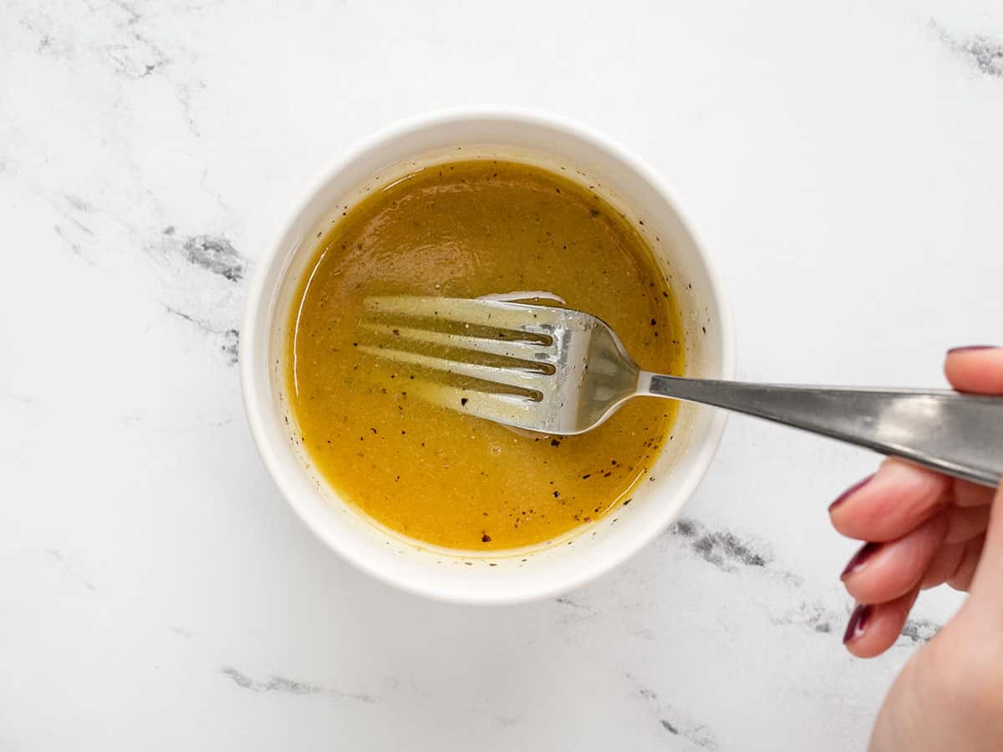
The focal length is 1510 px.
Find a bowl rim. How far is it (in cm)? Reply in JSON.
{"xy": [264, 295], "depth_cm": 31.6}
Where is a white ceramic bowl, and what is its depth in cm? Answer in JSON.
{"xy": [582, 542], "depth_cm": 34.2}
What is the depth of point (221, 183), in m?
0.352
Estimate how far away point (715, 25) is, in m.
0.355
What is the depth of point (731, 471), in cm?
35.6
